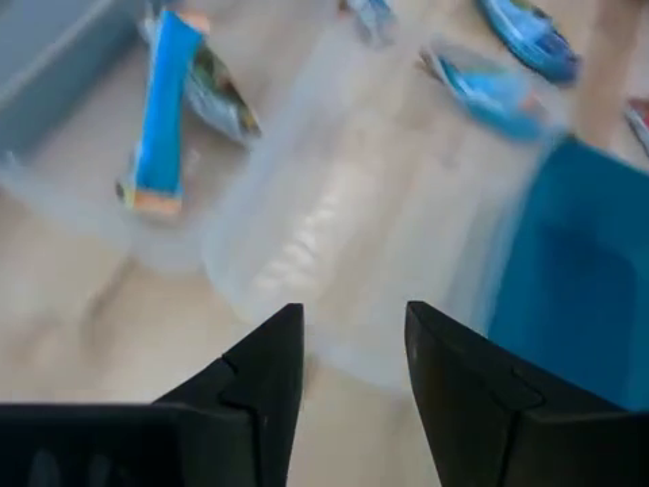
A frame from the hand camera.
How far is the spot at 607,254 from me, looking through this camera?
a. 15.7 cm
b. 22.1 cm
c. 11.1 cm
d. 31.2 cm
d.
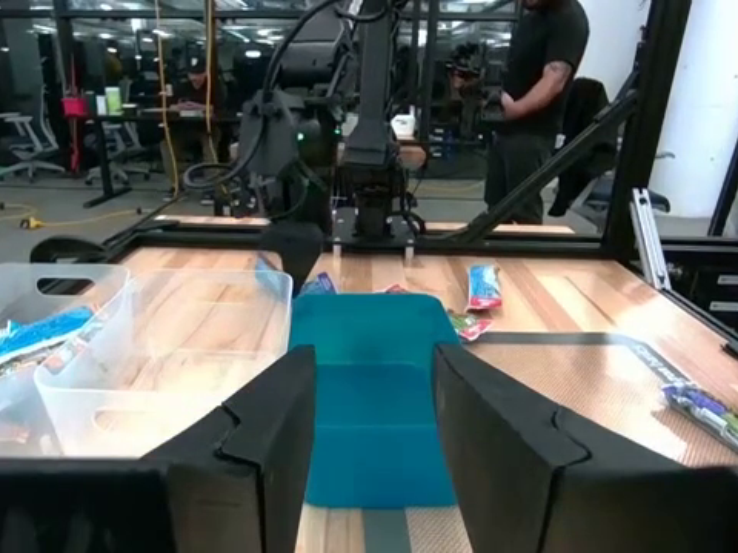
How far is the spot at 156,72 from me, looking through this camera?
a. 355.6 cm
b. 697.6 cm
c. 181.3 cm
a.
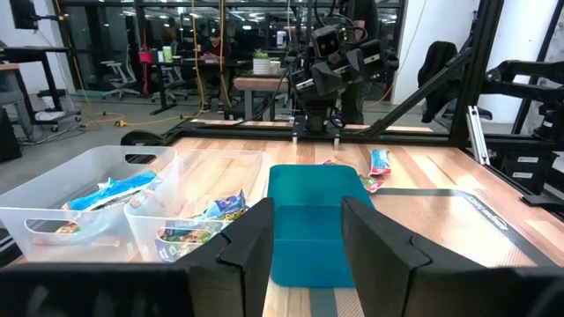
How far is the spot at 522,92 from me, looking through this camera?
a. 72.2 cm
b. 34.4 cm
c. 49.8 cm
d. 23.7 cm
a.
